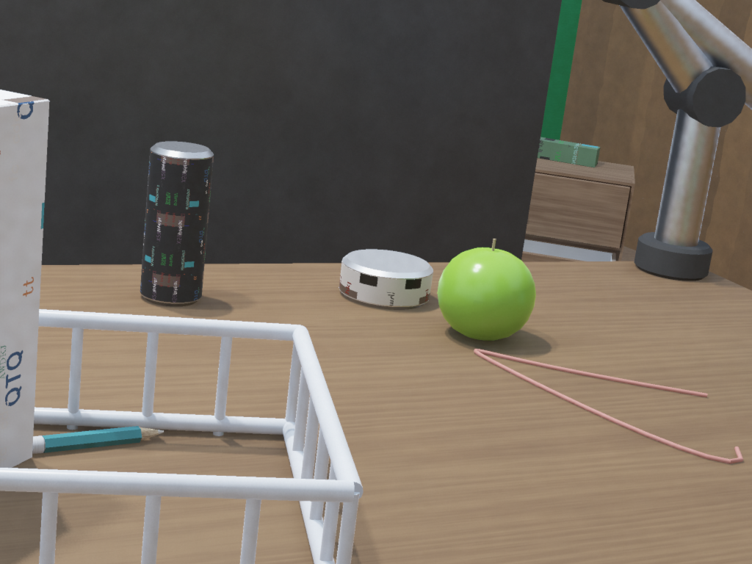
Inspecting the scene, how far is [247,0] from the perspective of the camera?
1.54m

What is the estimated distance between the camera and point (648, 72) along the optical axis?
4.87 m

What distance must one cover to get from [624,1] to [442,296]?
1.306ft

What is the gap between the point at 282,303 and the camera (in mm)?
1139

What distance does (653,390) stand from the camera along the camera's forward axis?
1033mm

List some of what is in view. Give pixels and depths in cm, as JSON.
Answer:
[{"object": "pencil", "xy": [92, 439], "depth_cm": 79.8}]

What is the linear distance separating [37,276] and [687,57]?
2.664 ft

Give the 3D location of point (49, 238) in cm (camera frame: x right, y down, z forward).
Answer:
(-38.9, -5.2, 152.8)

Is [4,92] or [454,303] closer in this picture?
[4,92]

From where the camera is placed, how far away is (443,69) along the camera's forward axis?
1680 millimetres

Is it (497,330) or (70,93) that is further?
(70,93)

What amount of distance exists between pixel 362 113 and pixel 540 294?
48.2 centimetres

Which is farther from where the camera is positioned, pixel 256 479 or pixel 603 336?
pixel 603 336

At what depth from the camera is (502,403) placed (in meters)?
0.96

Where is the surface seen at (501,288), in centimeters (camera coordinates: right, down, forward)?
(10.4, 0.6, 106.4)

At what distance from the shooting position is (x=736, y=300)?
1335 mm

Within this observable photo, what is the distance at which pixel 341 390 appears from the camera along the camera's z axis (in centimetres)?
95.1

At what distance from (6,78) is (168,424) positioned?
75.3 cm
